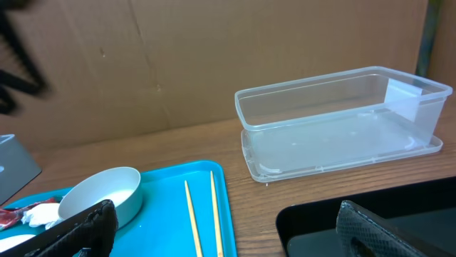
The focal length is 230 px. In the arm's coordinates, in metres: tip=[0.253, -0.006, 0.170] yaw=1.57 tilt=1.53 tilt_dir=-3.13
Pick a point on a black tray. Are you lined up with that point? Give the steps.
Black tray: pixel (417, 205)
Spot straight below the gripper: below the picture
Error right in the picture ≈ 0.202 m
Error up in the picture ≈ 0.136 m
Picture right, in the arm's axes = (cos(yaw), sin(yaw)) = (cos(1.57), sin(1.57)) = (0.001, 1.000)
Picture up, in the arm's axes = (-sin(yaw), cos(yaw)) = (-1.000, 0.001)
Move = error right · picture right + error up · picture up = 0.202 · (0.001, 1.000) + 0.136 · (-1.000, 0.001) = (-0.136, 0.202) m
Target = tip + move = (0.253, -0.006) + (-0.136, 0.202) = (0.117, 0.196) m
Length of the move = √((-0.136)² + 0.202²) = 0.244 m
Lined up (within 0.02 m)? 0.244 ≥ 0.02, so no
